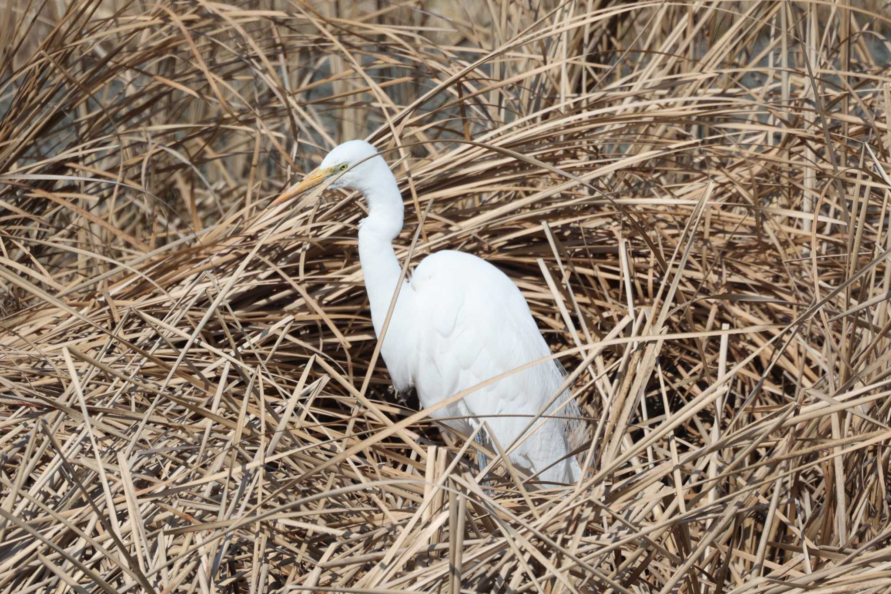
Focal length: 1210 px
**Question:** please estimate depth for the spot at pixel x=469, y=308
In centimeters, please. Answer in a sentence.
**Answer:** The spot at pixel x=469, y=308 lies at roughly 182.5 cm from the camera.

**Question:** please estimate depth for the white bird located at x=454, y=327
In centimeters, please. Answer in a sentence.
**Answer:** The white bird located at x=454, y=327 lies at roughly 184.7 cm from the camera.

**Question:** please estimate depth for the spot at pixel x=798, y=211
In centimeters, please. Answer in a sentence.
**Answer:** The spot at pixel x=798, y=211 lies at roughly 198.7 cm from the camera.

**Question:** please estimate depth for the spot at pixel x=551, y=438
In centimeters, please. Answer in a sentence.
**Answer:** The spot at pixel x=551, y=438 lies at roughly 194.5 cm from the camera.

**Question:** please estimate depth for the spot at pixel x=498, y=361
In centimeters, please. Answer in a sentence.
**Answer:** The spot at pixel x=498, y=361 lies at roughly 185.3 cm from the camera.

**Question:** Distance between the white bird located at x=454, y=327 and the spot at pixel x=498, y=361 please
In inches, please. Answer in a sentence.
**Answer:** Taking depth into account, the white bird located at x=454, y=327 and the spot at pixel x=498, y=361 are 3.3 in apart.

